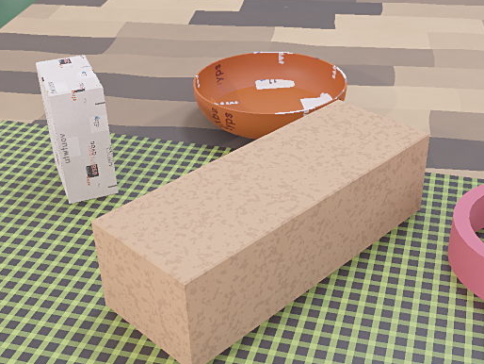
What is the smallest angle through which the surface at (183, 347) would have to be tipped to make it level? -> 90°
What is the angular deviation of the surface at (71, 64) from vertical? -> 90°
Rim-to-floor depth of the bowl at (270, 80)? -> 2.3 cm
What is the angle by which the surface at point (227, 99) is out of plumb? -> 89°
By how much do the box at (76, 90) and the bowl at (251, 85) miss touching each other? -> 7.1 cm
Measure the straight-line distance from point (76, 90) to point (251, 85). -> 18.6 cm
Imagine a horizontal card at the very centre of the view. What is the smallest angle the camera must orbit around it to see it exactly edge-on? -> 32°
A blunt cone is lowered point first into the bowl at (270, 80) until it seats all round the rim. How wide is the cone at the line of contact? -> 10.7 cm
